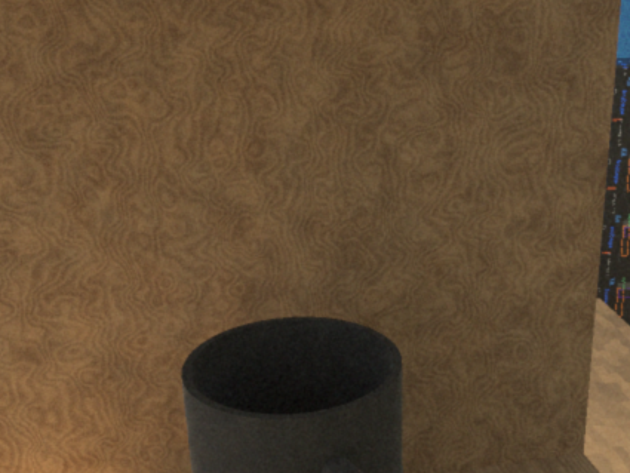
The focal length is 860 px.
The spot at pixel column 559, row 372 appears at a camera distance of 41cm.
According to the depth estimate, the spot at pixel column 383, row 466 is 28cm from the camera.
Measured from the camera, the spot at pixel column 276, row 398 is 34cm away.
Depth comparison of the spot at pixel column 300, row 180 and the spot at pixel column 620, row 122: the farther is the spot at pixel column 620, row 122.
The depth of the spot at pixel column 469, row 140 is 37cm.
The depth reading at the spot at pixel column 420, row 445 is 41cm.
